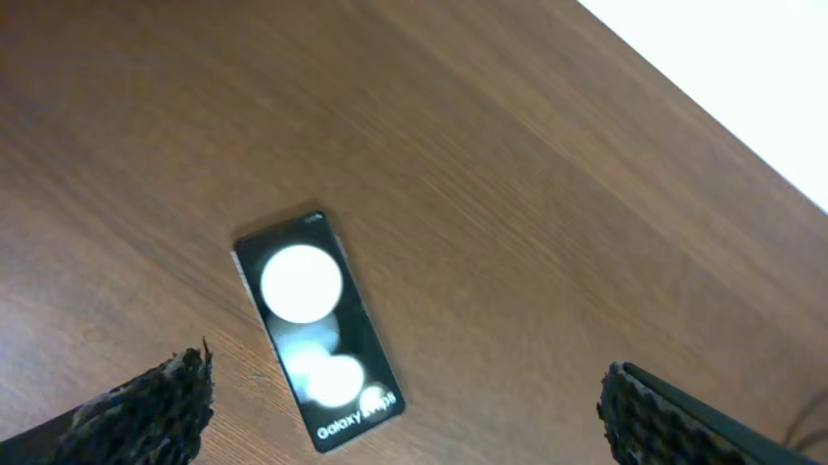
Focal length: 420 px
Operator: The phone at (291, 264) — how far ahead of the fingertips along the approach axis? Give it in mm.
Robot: About 193 mm.
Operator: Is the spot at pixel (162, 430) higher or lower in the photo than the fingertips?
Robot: Lower.
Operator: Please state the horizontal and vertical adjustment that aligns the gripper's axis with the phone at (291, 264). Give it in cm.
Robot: Left by 8.9 cm, then down by 8.2 cm.
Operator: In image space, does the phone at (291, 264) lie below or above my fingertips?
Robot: Above.
